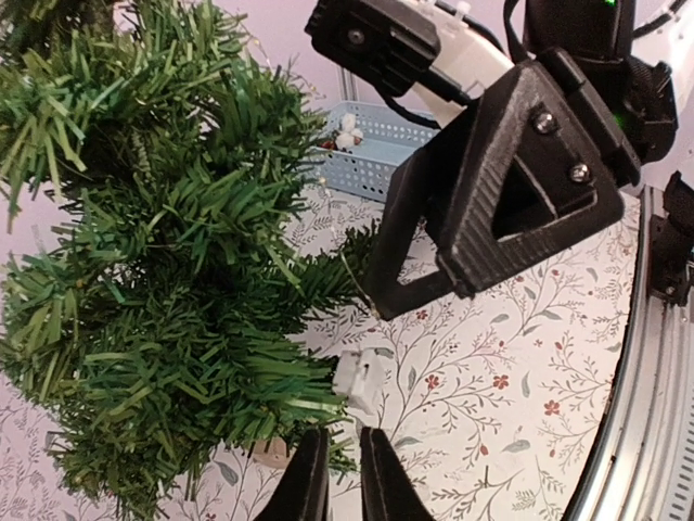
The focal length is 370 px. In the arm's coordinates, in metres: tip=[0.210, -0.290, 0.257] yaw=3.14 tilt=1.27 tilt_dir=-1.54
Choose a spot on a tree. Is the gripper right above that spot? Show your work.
Tree: pixel (169, 84)
Where the gripper would land: below the picture
Gap right in the picture: about -0.064 m
Gap up in the picture: about 0.108 m
Picture right, in the arm's axes = (cos(yaw), sin(yaw)) = (cos(3.14), sin(3.14)) = (-1.000, 0.002)
Picture up, in the arm's axes = (-sin(yaw), cos(yaw)) = (-0.002, -1.000)
Move = gap right * picture right + gap up * picture up = -0.064 * (-1.000, 0.002) + 0.108 * (-0.002, -1.000) = (0.064, -0.108) m
Goal = tip + move = (0.210, -0.290) + (0.064, -0.108) = (0.274, -0.398) m
Length of the move = sqrt(0.064^2 + (-0.108)^2) = 0.126 m
Lined up (within 0.02 m)? 0.126 >= 0.02, so no
